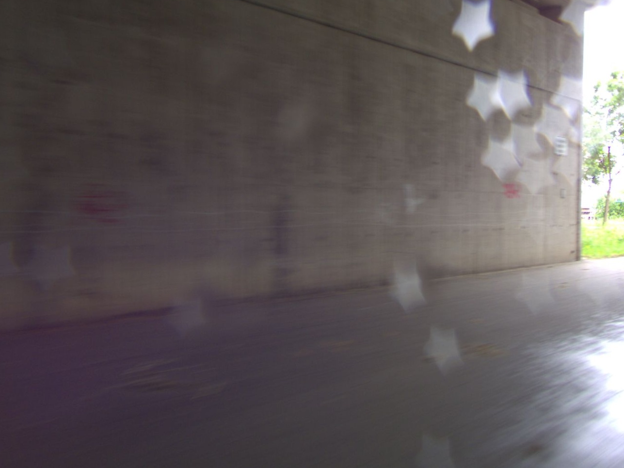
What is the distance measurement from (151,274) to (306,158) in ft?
8.46

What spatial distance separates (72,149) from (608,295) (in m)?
7.54

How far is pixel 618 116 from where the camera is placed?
2353 centimetres

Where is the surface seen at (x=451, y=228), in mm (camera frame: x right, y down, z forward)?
(2631, -98, 8892)

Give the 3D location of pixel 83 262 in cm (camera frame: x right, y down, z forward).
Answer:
(-244, 28, 547)

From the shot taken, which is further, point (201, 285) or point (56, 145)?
point (201, 285)

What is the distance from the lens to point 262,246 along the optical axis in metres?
6.67

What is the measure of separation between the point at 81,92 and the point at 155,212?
146cm

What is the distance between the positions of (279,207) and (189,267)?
1.43m

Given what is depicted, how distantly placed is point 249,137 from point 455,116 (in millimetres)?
4280

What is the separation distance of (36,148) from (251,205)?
2476 mm

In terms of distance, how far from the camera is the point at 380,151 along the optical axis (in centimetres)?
778

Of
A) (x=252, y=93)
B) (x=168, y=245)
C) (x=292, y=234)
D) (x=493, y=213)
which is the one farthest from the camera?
(x=493, y=213)

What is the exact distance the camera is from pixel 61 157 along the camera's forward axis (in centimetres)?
530

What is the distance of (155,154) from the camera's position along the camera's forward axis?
5.82 meters

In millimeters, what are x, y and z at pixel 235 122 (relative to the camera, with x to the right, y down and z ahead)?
(-986, -1404, 6353)

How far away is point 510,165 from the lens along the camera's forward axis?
9.85 m

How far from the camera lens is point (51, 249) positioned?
5321mm

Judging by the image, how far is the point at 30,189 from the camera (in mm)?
5178

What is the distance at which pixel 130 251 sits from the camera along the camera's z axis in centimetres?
575

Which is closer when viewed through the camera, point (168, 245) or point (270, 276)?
point (168, 245)

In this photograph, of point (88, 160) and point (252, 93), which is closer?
point (88, 160)

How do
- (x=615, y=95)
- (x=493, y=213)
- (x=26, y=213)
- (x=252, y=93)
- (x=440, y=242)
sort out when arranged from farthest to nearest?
(x=615, y=95)
(x=493, y=213)
(x=440, y=242)
(x=252, y=93)
(x=26, y=213)
